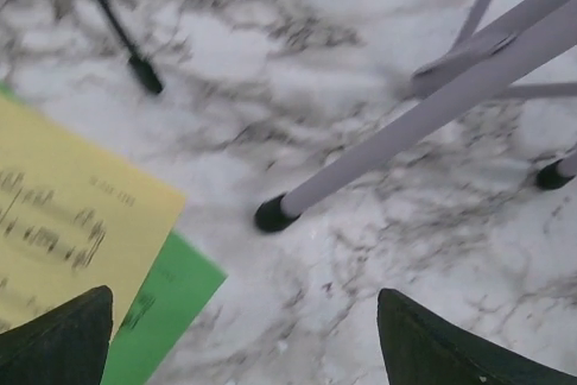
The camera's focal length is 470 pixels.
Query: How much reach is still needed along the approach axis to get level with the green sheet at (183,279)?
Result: 0.071 metres.
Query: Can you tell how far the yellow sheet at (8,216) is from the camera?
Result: About 0.237 metres.
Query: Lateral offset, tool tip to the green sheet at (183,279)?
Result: Probably 0.039 metres left.
